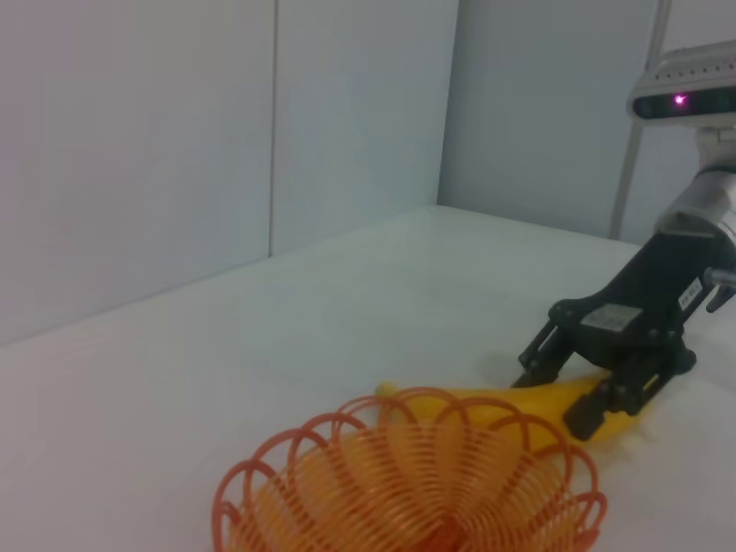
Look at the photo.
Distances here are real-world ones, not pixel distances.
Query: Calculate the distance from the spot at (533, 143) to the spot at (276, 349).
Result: 0.596 metres
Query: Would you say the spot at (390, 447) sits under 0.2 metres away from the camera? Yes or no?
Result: No
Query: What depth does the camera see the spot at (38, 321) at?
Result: 0.514 metres
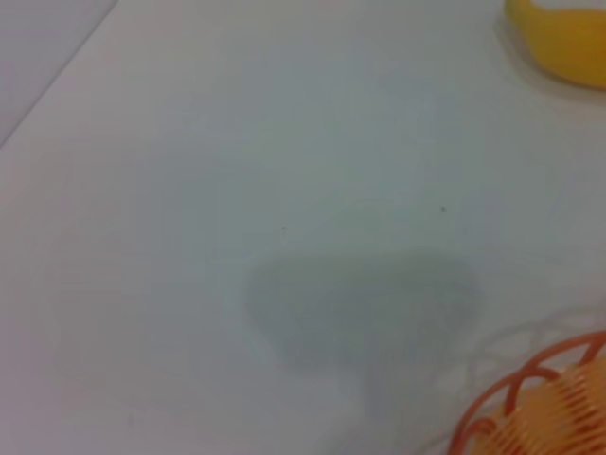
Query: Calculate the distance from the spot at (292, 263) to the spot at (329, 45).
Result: 0.166 metres
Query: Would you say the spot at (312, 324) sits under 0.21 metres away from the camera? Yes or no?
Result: No
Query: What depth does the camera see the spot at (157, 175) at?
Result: 0.349 metres
